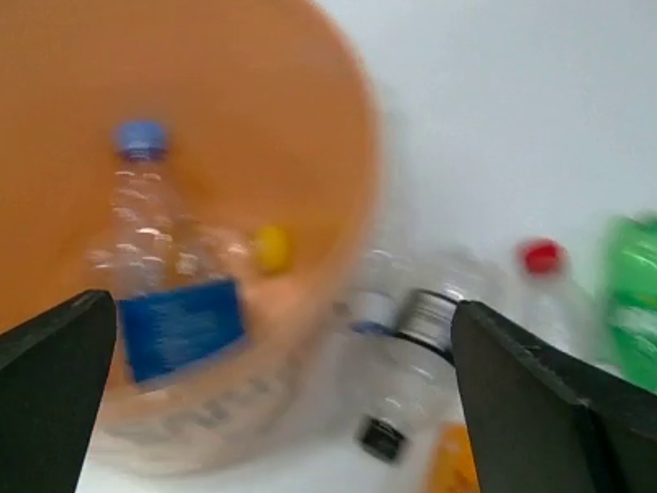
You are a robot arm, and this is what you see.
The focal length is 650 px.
Relative to the camera, point x=423, y=464 sits at a depth of 44cm.
The Euclidean distance from point x=570, y=210 to point x=207, y=352 measures 34cm.
The distance between the camera and point x=256, y=284 comes out to 45cm.
Point x=566, y=326 and point x=579, y=244 are 8cm apart.
Point x=207, y=352 has a depth from the camera of 37cm.
The distance from the camera to point x=570, y=210 exceeds that to point x=56, y=133 by 16cm.
